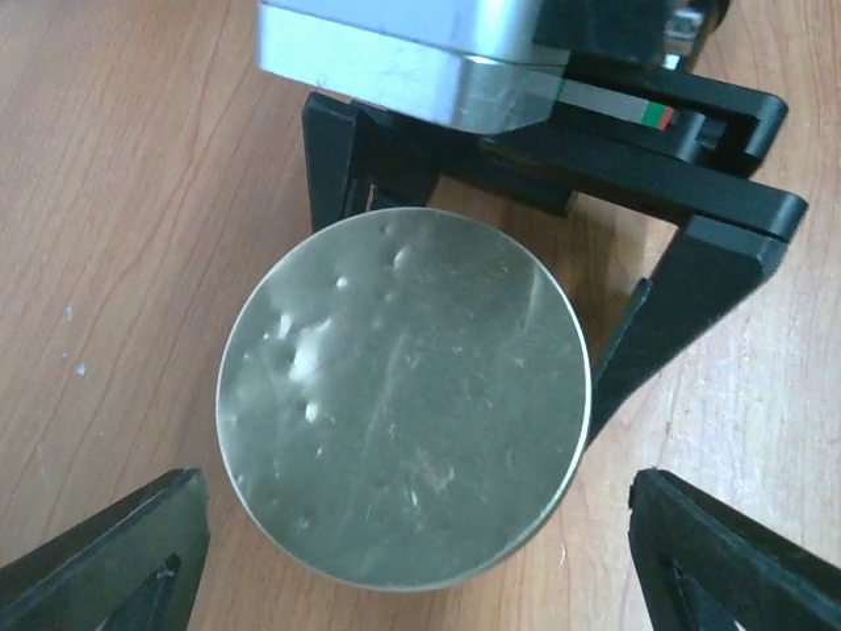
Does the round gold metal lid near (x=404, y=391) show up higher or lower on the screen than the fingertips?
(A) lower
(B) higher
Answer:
B
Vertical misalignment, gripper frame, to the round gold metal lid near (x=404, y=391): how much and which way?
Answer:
0.4 inches up.
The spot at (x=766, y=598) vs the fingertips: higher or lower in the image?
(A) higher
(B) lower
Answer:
B
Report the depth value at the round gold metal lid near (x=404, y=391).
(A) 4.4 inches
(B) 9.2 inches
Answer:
A
